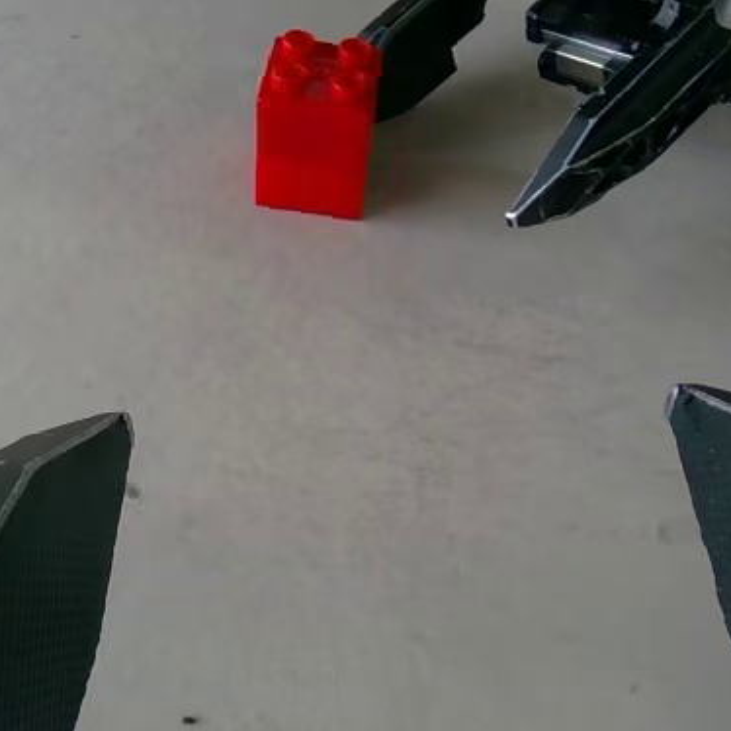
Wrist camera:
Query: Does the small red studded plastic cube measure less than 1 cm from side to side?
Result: no
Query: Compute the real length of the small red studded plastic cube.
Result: 5 cm
